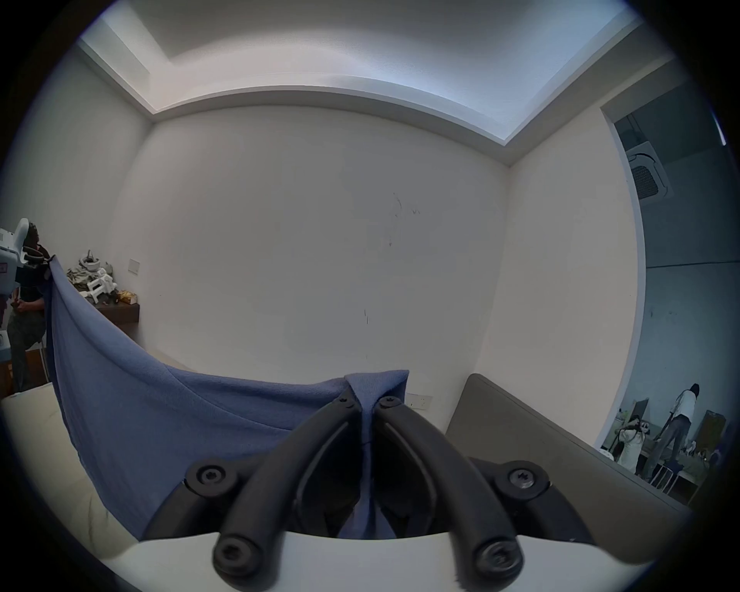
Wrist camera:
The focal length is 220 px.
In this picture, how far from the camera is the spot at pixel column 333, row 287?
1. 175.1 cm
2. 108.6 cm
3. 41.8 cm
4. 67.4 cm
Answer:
2
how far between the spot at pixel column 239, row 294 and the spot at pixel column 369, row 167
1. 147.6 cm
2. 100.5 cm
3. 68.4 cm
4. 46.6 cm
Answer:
2
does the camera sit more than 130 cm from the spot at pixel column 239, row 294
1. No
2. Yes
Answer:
1
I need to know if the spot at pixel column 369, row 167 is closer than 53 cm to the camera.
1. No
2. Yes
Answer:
1
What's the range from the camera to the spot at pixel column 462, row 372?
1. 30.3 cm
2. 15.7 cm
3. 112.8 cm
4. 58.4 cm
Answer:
3
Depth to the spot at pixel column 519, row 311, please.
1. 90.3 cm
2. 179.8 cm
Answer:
1
